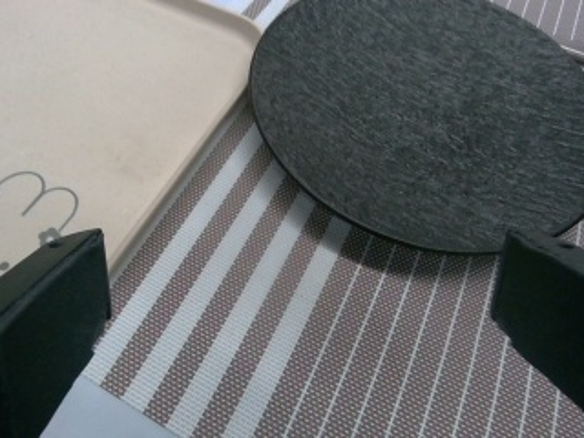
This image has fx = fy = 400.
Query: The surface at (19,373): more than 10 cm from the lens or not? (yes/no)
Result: no
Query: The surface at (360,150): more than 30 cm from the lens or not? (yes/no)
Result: no
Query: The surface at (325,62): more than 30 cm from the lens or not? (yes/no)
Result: no
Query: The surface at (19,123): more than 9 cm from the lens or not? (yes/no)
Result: yes
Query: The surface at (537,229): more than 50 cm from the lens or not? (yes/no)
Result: no
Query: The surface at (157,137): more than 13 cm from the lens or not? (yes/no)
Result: yes
